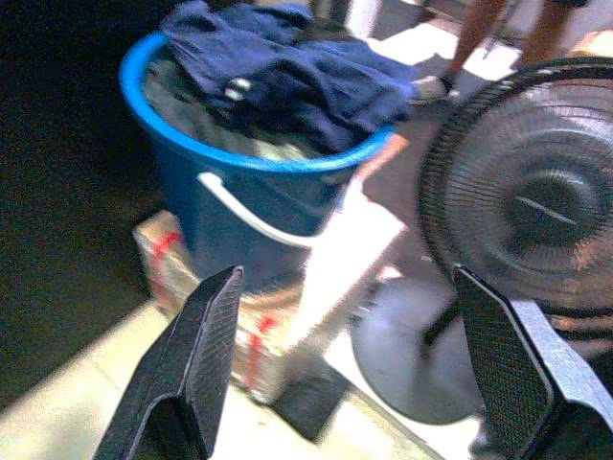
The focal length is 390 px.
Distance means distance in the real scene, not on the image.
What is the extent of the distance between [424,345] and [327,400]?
0.250 m

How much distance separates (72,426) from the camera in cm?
70.0

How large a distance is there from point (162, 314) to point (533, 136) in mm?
764

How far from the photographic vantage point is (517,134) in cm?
48.5

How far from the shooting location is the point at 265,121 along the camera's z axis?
46.5cm

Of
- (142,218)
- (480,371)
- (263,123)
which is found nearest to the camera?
(480,371)

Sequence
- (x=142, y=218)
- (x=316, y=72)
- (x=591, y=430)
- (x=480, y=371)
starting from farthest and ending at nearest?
(x=142, y=218) → (x=316, y=72) → (x=480, y=371) → (x=591, y=430)

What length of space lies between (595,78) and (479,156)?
145 millimetres

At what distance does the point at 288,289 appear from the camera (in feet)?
2.089

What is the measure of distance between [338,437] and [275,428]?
128mm

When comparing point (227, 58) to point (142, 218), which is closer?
point (227, 58)

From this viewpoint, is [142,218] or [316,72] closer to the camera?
[316,72]

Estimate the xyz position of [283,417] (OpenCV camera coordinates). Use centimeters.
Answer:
(-4.5, 37.6, 75.6)

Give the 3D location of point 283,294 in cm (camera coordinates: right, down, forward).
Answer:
(-3.7, 11.3, 63.0)

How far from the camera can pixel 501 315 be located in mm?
84

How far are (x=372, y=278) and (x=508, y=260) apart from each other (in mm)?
305

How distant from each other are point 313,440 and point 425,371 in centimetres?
27.6

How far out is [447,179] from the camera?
1.819 feet

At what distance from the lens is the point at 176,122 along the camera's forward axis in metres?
0.429

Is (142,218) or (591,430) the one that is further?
(142,218)

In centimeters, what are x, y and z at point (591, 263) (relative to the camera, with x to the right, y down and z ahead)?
(34.9, 4.7, 47.4)

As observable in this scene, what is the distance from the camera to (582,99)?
435 mm

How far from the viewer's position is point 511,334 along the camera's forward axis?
0.080 meters
